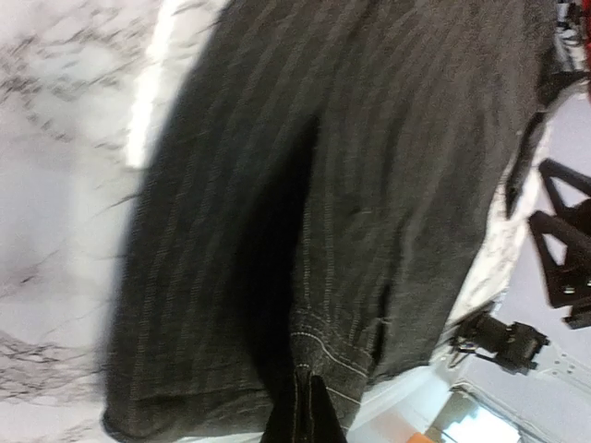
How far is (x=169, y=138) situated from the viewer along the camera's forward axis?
0.332 ft

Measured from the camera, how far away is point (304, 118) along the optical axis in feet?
0.433

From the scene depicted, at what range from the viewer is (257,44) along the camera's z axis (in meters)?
0.107

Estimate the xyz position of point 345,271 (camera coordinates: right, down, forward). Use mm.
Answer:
(25, 25, 175)

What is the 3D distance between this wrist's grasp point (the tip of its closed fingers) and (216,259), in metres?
0.063

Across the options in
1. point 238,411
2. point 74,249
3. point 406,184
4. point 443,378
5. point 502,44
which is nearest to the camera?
point 74,249

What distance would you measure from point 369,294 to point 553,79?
0.458 metres

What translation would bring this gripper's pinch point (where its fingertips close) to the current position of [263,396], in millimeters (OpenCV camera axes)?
(-23, 44, 68)

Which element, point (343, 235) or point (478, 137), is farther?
point (478, 137)

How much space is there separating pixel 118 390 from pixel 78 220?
0.075 meters

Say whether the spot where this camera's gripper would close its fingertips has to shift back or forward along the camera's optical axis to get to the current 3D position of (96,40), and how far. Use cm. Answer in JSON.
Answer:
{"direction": "back", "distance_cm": 1.7}

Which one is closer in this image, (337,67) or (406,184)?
(337,67)

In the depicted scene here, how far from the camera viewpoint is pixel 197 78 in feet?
0.320

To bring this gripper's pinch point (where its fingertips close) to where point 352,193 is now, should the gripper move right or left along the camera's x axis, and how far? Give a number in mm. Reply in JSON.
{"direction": "right", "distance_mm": 26}

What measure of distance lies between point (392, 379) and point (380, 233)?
234 millimetres

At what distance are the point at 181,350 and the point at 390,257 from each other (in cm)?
14.0

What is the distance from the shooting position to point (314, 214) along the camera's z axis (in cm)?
15.2

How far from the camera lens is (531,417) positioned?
0.527 meters

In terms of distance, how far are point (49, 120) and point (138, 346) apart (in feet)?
0.311

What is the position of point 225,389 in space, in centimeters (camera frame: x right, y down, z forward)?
(-4.0, 8.5, 14.5)

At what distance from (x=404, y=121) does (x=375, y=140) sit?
0.092 ft

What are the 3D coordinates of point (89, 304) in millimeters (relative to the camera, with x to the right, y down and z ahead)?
(-87, 31, 105)

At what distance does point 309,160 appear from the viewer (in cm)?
14.1

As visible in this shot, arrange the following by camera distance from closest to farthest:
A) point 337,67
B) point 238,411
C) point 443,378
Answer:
1. point 337,67
2. point 238,411
3. point 443,378

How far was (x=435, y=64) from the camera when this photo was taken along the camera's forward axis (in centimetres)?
16.8

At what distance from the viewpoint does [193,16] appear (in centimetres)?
9.2

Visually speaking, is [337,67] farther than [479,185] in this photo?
No
